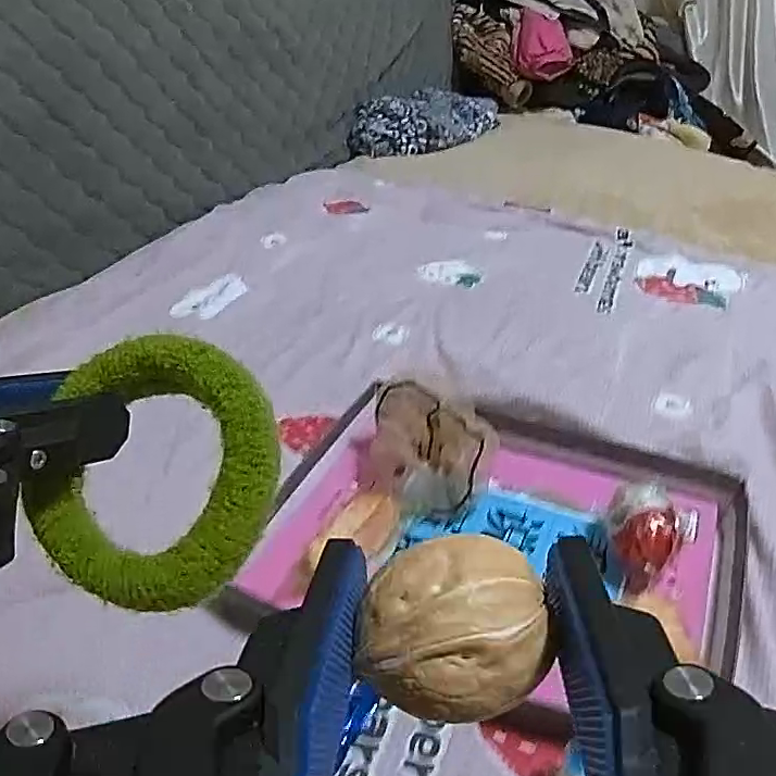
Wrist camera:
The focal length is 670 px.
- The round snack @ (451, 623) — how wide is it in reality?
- 3.0 cm.
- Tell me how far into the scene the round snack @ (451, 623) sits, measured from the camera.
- 9.7 cm.
